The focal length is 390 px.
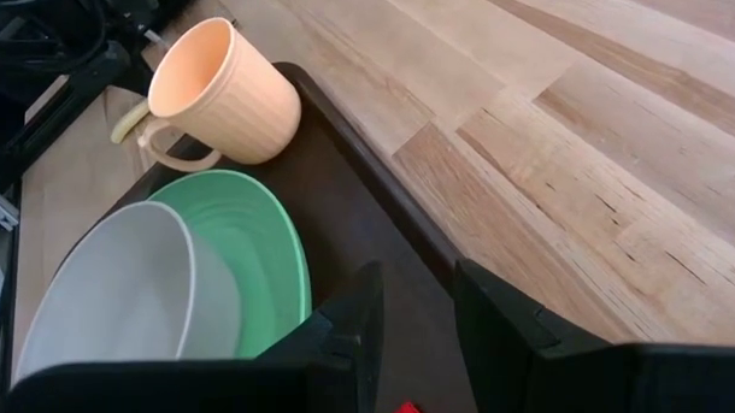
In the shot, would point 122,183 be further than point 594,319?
Yes

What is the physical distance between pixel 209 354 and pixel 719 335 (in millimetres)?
254

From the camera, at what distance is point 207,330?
22.9 cm

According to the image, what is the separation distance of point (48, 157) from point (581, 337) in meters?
0.75

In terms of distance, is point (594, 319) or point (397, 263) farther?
point (397, 263)

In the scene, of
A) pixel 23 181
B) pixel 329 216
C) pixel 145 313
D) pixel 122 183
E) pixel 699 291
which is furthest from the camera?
pixel 23 181

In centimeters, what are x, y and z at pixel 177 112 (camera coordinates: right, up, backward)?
(-12.9, 6.4, -27.0)

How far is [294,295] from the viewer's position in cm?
25.4

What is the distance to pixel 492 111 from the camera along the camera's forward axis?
10.15 inches

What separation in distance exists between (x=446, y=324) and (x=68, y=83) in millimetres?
696

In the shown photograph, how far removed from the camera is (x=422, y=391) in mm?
210

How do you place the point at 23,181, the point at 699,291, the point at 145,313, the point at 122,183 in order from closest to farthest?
1. the point at 699,291
2. the point at 145,313
3. the point at 122,183
4. the point at 23,181

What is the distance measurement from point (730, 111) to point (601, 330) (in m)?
0.13

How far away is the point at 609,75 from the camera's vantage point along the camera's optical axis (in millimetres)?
228

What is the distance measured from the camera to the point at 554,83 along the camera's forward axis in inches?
9.56

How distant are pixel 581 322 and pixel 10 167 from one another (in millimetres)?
778

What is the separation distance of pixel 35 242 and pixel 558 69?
0.62 meters

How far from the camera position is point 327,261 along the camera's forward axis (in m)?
0.27

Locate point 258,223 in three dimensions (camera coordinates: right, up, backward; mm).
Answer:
(-81, -13, -295)

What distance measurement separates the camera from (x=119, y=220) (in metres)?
0.29

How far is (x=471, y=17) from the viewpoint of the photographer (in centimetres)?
29.8

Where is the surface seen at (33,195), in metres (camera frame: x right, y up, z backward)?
(-0.480, 0.015, -0.572)

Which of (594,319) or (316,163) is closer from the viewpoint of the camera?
(594,319)
